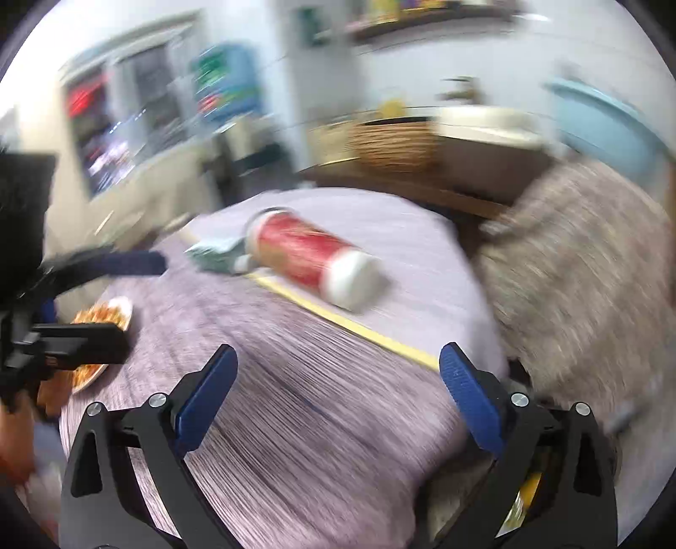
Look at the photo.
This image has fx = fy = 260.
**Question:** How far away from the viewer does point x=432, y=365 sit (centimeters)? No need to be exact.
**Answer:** Looks like 21 centimeters.

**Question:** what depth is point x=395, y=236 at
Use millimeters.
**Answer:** The camera is 380 millimeters from point x=395, y=236.

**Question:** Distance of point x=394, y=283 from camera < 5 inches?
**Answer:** nope

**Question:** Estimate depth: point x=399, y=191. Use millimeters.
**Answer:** I'd say 587 millimeters.

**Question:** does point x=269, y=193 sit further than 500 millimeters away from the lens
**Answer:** yep

